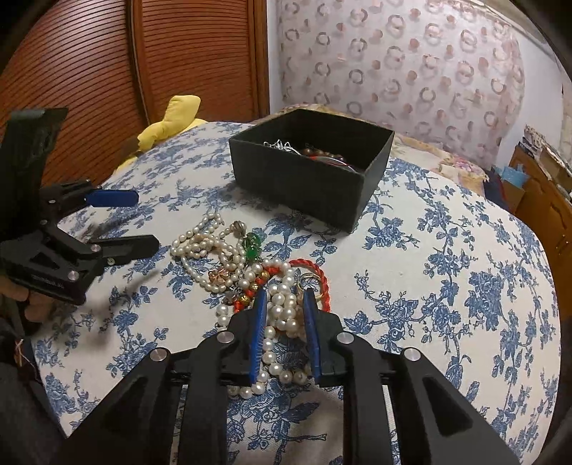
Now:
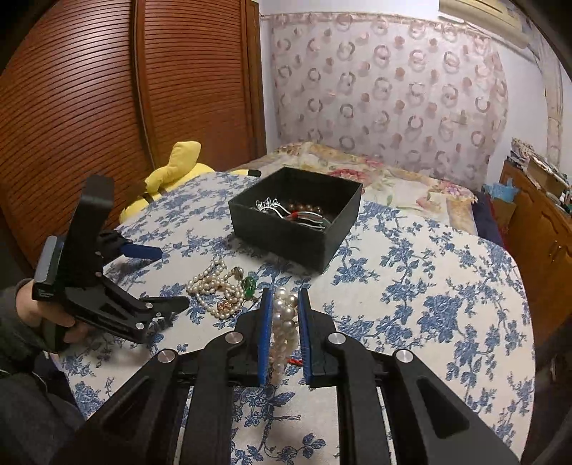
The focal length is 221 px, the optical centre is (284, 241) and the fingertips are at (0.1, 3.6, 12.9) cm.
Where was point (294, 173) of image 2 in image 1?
[310, 116]
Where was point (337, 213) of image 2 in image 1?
[372, 158]
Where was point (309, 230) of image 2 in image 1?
[338, 172]
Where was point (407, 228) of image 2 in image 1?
[440, 190]
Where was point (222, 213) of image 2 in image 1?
[221, 160]
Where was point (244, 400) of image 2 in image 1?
[246, 413]
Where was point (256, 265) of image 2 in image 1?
[263, 220]
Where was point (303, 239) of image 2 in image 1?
[328, 184]
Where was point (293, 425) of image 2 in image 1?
[315, 446]
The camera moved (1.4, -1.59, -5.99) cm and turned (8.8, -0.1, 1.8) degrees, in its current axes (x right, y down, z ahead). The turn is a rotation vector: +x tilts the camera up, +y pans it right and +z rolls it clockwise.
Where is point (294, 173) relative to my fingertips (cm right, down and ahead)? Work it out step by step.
Same point in image 1: (310, 116)
Lens distortion: too large to triangulate
Estimated depth ~ 32.6 cm
Right of the camera ~ 1.4 cm
Down from the camera ~ -10.3 cm
From the fingertips = (right, down, depth) - fingertips = (1.4, -10.3, 32.6) - (0.1, 3.6, 12.9) = (1.3, -13.9, 19.7) cm
Is that point where the fingertips would close? no
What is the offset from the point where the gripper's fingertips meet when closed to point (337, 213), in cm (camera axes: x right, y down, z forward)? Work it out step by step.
Same point in image 1: (372, 158)
Lens distortion: too large to triangulate
Estimated depth ~ 31.4 cm
Right of the camera = (x - centre x) * depth / focal length = (337 - 284) * 31.4 / 221 = 7.5 cm
Down from the camera = (y - centre y) * depth / focal length = (213 - 241) * 31.4 / 221 = -4.0 cm
From the fingertips = (right, down, depth) - fingertips = (7.5, -4.0, 31.4) - (0.1, 3.6, 12.9) = (7.4, -7.6, 18.5) cm
Is that point where the fingertips would close? no
